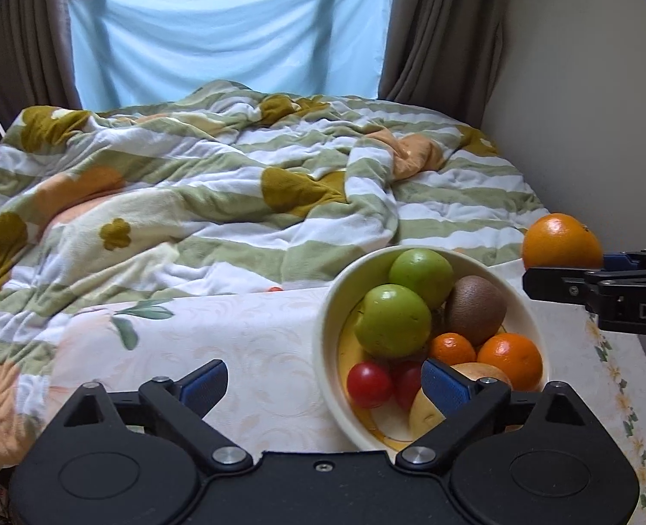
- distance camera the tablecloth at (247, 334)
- Roughly 23.7 cm from the viewpoint.
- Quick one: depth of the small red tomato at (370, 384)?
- Roughly 19.0 cm.
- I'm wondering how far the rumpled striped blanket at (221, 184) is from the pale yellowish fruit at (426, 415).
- My estimate is 55.0 cm.
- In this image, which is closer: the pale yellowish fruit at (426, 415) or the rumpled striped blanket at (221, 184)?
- Closer: the pale yellowish fruit
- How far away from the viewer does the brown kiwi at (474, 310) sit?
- Maybe 22.1 cm.
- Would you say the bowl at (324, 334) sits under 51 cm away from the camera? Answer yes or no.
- yes
